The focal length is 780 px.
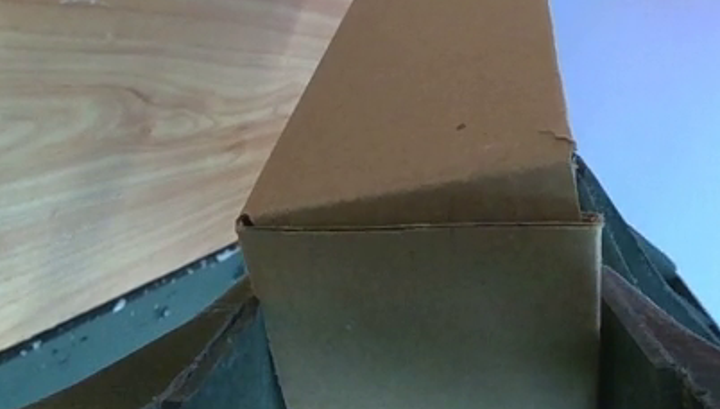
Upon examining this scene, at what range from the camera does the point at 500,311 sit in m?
0.115

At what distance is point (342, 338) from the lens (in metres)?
0.121

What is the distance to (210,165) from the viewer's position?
321mm

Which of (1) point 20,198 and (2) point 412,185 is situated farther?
(1) point 20,198

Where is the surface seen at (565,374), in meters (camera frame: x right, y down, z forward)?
(0.032, 0.026, 0.118)

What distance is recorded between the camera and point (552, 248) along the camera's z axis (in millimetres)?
109

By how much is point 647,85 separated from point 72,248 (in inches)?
26.64

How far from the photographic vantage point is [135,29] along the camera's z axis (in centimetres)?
23.0

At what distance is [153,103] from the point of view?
0.259 meters

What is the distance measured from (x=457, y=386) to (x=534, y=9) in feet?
0.267

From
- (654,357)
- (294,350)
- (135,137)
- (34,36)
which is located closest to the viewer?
(654,357)

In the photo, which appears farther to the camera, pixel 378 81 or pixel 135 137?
pixel 135 137

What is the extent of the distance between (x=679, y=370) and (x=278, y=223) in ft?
0.189

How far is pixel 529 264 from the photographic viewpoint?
0.362ft

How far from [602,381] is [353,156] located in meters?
0.052

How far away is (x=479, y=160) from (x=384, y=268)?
21mm

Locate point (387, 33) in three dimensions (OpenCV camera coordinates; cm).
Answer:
(0.6, -3.6, 16.3)

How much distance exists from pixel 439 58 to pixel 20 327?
18.1cm

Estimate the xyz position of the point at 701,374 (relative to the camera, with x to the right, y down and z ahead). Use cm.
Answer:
(4.2, 2.1, 9.3)

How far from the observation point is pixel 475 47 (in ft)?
0.484

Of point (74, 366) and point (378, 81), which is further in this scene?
point (378, 81)

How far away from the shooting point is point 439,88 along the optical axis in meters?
0.134

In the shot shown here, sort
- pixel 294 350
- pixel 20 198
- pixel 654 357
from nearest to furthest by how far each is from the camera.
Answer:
pixel 654 357 → pixel 294 350 → pixel 20 198
